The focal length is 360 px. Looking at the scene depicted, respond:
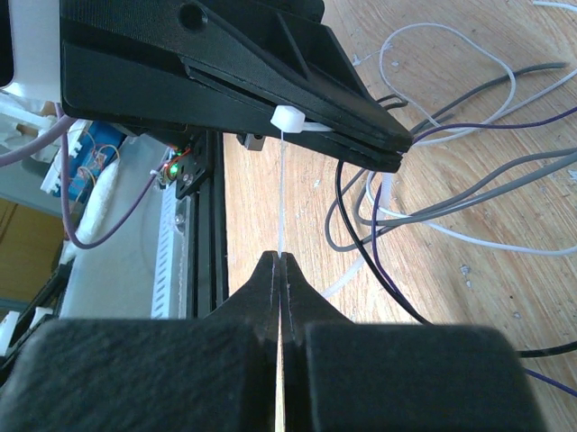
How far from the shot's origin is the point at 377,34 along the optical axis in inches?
11.62

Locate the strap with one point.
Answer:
[282,198]

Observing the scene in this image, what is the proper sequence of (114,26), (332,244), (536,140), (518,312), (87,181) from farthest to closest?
(87,181) → (332,244) → (536,140) → (518,312) → (114,26)

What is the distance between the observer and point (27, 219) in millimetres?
3328

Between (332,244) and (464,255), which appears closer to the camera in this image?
(464,255)

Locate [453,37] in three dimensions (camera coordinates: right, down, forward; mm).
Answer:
(109, -121, 235)

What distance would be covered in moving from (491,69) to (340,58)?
11.7cm

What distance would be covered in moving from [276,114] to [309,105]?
0.48 inches

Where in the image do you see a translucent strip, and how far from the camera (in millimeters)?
(347, 274), 223 millimeters

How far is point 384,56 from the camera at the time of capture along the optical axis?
27.8 cm

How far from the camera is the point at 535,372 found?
0.459 ft

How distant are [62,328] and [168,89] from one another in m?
0.111

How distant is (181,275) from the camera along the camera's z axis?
0.376 meters

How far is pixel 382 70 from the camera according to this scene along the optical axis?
0.273 metres

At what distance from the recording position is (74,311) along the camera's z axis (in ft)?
2.081

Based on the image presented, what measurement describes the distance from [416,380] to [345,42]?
0.347 m

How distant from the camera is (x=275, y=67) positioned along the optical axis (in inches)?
4.52

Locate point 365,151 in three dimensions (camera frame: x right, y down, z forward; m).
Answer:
(0.025, -0.022, 0.117)
